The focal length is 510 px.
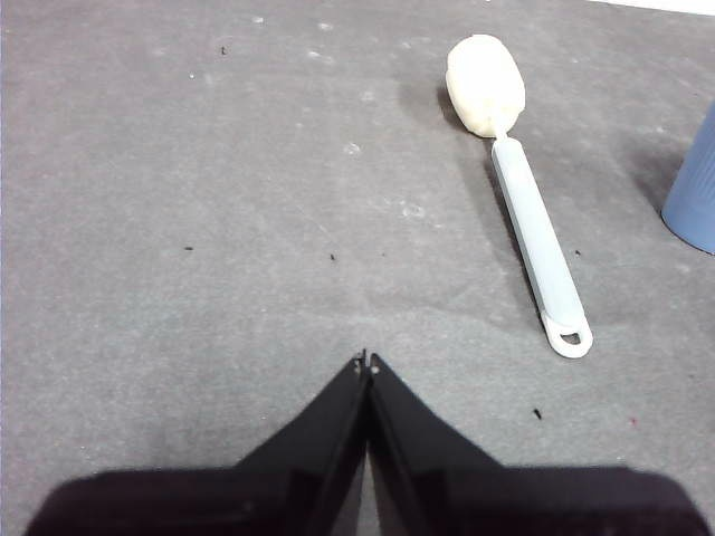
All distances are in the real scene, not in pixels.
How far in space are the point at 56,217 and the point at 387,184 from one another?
186 millimetres

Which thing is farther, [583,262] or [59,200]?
[583,262]

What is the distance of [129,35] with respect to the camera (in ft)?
1.417

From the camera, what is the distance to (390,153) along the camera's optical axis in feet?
1.160

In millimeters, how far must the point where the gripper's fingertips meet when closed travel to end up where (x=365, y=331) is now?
104

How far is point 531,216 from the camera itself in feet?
0.966

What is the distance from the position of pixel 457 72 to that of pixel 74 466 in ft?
1.069

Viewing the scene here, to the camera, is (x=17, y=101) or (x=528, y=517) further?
(x=17, y=101)

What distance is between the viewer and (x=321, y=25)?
51.1cm

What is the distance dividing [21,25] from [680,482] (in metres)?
0.546

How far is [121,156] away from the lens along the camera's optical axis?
1.008ft

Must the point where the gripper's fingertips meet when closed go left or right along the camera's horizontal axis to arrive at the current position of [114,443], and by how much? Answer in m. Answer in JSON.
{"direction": "left", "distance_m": 0.091}

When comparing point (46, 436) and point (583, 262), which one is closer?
point (46, 436)

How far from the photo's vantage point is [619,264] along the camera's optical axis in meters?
0.300

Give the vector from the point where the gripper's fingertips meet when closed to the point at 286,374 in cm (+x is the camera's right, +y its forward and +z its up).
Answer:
(-3.4, 8.1, -1.8)

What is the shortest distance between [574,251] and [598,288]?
0.030 meters

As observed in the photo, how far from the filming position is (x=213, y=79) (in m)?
0.395

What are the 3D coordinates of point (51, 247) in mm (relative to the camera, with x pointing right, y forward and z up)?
(-152, 247, 10)

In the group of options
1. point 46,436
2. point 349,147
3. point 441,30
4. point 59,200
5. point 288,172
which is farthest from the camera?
point 441,30

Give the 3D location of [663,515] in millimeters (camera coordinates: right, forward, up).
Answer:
(31, 52, -25)

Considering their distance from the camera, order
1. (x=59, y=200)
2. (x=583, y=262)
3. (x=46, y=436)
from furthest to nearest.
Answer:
(x=583, y=262), (x=59, y=200), (x=46, y=436)

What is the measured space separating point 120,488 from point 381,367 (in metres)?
0.073

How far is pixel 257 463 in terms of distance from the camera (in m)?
0.079

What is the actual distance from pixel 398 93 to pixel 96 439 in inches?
13.52

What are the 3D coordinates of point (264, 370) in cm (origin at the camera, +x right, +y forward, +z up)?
(-4.3, 21.4, -4.3)

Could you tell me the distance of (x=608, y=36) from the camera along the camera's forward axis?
0.616 metres

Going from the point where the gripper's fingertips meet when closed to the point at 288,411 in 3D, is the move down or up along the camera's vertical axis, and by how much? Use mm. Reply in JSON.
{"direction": "down", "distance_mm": 30}
